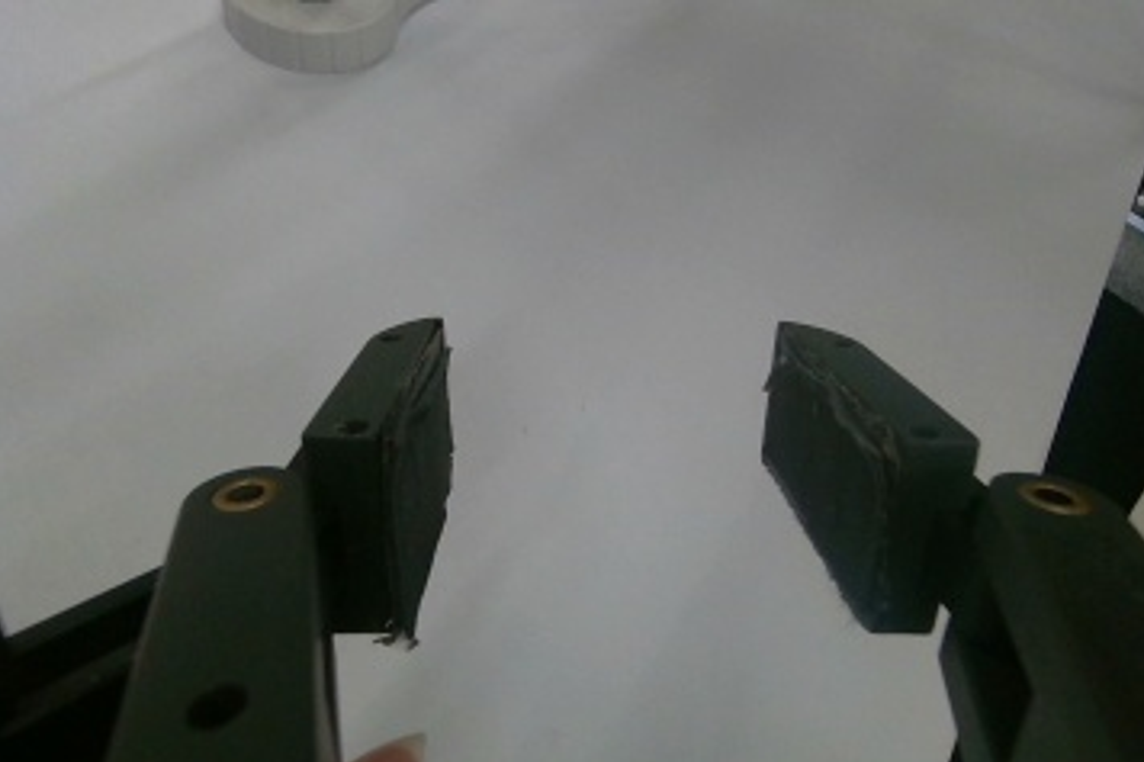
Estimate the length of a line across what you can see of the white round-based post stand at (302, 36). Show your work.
Actual span ≈ 5.3 cm
Edge pixels: (236, 36), (396, 36)
Span in the image = 396 − 236 = 160 px
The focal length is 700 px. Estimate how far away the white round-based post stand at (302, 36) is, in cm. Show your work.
Depth = focal length × actual span / span in the image = 700 × 5.3 / 160 = 23.2 cm
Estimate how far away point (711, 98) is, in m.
0.28
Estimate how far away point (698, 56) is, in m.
0.29
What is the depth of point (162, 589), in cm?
6.2
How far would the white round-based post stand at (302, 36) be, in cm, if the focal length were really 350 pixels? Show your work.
Depth = focal length × actual span / span in the image = 350 × 5.3 / 160 = 11.6 cm
